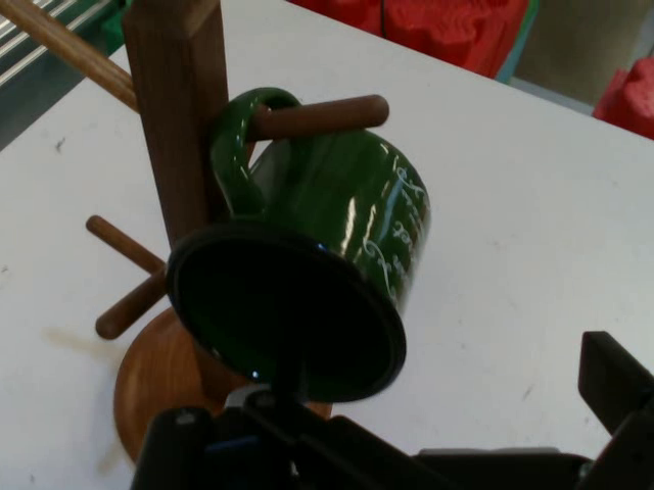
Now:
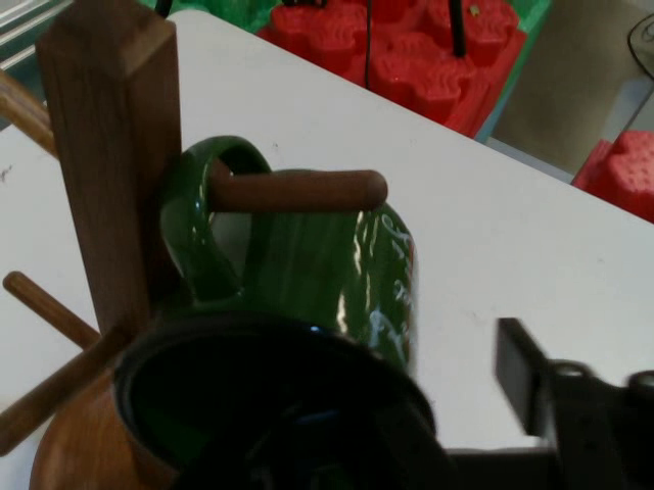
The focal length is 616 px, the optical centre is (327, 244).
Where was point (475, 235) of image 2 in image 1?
[494, 169]
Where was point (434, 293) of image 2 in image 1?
[457, 225]
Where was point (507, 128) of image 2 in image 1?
[530, 66]
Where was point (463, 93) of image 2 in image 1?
[478, 34]
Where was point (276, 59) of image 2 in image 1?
[295, 16]
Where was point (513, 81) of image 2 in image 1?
[531, 17]
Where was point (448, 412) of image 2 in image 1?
[473, 328]
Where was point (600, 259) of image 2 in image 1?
[614, 183]
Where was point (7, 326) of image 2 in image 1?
[79, 276]
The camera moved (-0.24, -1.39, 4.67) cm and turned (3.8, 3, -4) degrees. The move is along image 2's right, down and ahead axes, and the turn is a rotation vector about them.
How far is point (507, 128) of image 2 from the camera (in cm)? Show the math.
Match in image 1: (530, 66)
Lens distortion: small
Without the rotation = (530, 66) rotated by (-3.8, -3, 4) degrees = (502, 125)
Shift in x = 502 - 507 = -5 px, too small to triangulate
Depth by eye ≈ 159.5 cm
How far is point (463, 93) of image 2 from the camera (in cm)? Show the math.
Match in image 1: (478, 34)
Lens distortion: small
Without the rotation = (478, 34) rotated by (-3.8, -3, 4) degrees = (454, 90)
Shift in x = 454 - 463 = -9 px, too small to triangulate
Depth by eye ≈ 80.2 cm
